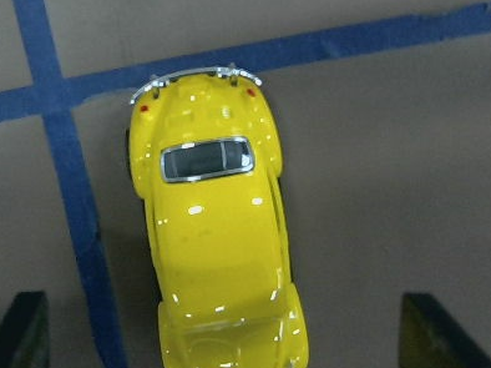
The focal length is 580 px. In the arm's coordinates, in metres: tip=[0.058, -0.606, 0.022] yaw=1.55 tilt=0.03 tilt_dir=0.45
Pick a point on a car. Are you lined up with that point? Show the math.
Car: at (202, 135)
Where the gripper would land: (216, 293)
Gap right in the picture ≈ -0.003 m
Gap up in the picture ≈ 0.045 m
Picture right, in the arm's axes = (cos(yaw), sin(yaw)) = (cos(1.55), sin(1.55)) = (0.021, 1.000)
Picture up, in the arm's axes = (-sin(yaw), cos(yaw)) = (-1.000, 0.021)
Move = gap right * picture right + gap up * picture up = -0.003 * (0.021, 1.000) + 0.045 * (-1.000, 0.021) = (-0.045, -0.002) m
Target = tip + move = (0.058, -0.606) + (-0.045, -0.002) = (0.013, -0.608) m
Distance to move = sqrt((-0.045)^2 + (-0.002)^2) = 0.045 m
Lined up (within 0.02 m)? 0.045 >= 0.02, so no
